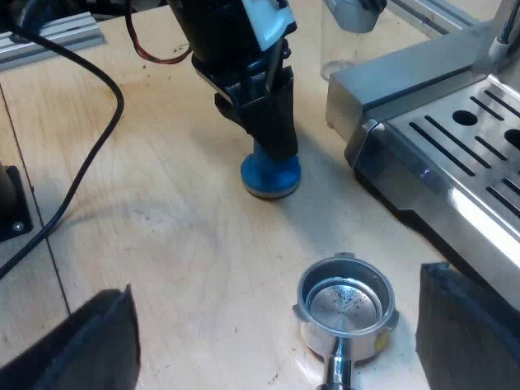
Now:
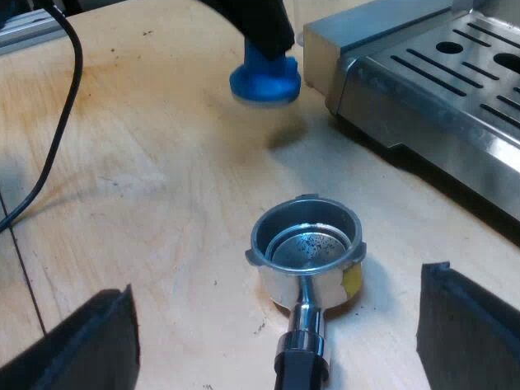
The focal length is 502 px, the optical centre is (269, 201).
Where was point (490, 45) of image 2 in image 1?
[503, 119]
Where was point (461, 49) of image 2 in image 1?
[475, 120]
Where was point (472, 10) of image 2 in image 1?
[491, 75]
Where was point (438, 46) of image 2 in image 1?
[454, 115]
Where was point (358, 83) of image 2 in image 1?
[377, 147]
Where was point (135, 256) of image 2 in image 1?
[165, 296]
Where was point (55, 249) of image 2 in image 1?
[94, 282]
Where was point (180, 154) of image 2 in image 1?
[207, 191]
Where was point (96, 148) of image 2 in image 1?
[130, 178]
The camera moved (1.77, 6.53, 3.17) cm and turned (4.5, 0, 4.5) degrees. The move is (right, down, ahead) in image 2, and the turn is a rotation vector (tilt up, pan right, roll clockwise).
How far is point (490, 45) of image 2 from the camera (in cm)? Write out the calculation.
In image 1: (503, 119)
Lens distortion: small
Without the rotation = (503, 119) rotated by (-4.5, 0, -4.5) degrees = (495, 141)
Shift in y = 141 − 45 = 96 px
Pixels from centre = 141 − 201 = -60 px
Depth = (focal length × move down − pixels from centre × move ahead) / shift = (502 × 6.53 − (-60) × 3.17) / 96 = (3278.06 − (-190.2)) / 96 = 3468.26 / 96 = 36.1 cm
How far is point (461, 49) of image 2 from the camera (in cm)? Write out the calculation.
In image 1: (475, 120)
Lens distortion: small
Without the rotation = (475, 120) rotated by (-4.5, 0, -4.5) degrees = (467, 144)
Shift in y = 144 − 49 = 95 px
Pixels from centre = 144 − 201 = -57 px
Depth = (focal length × move down − pixels from centre × move ahead) / shift = (502 × 6.53 − (-57) × 3.17) / 95 = (3278.06 − (-180.69)) / 95 = 3458.75 / 95 = 36.4 cm
